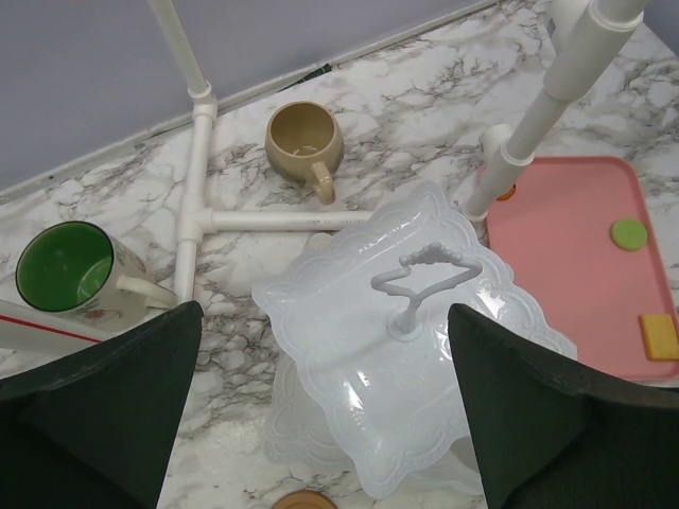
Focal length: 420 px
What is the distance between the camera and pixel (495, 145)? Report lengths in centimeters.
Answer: The depth is 41.2 cm.
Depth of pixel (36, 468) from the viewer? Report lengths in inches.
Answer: About 2.7 in.
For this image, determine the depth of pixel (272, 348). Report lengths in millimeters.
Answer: It's about 511 mm away.
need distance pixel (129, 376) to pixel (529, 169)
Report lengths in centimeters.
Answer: Somewhere around 60.6 cm.
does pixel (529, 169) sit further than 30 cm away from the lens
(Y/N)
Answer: Y
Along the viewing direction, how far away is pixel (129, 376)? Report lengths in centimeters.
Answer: Approximately 9.9 cm.
